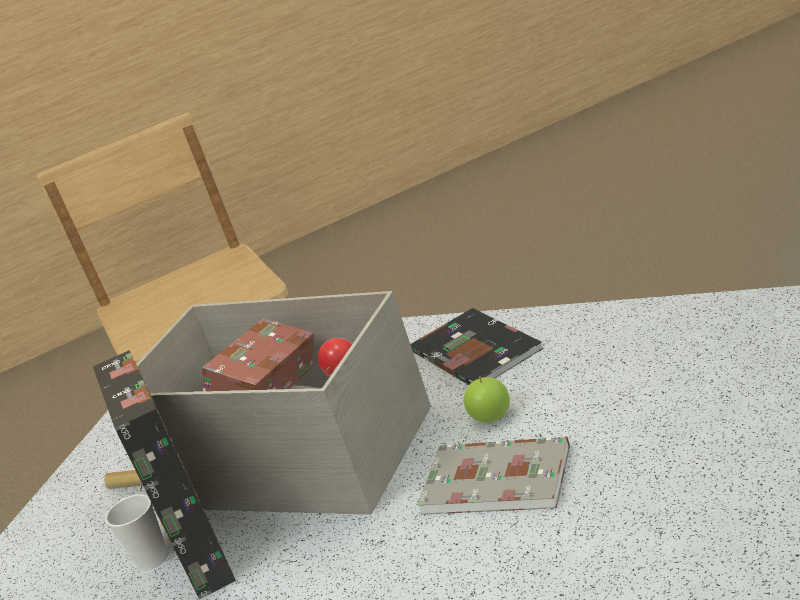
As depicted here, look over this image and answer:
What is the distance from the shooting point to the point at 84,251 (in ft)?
9.710

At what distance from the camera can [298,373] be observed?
178.2 centimetres

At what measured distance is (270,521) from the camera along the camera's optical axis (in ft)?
5.559

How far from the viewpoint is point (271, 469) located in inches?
65.50

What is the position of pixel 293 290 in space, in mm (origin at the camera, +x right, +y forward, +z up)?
(-363, 3879, 32)

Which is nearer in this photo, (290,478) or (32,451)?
(290,478)

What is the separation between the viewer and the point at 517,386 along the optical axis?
5.967 feet

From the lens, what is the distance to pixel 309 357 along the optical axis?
1806 mm

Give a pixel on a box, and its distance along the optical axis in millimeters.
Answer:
[162,474], 1496 millimeters

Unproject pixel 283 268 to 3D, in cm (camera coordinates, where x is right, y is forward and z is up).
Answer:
(-41.7, 406.3, 11.3)

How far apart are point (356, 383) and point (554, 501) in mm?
323

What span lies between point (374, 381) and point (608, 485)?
369mm

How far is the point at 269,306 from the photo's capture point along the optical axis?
1.841 metres

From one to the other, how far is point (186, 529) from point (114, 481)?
391 millimetres

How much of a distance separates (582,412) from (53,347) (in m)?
2.765

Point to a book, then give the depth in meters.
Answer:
[476,347], 1.934 meters

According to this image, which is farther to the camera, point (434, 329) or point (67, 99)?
point (67, 99)

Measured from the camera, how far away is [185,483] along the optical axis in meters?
1.513

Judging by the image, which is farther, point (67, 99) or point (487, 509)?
point (67, 99)
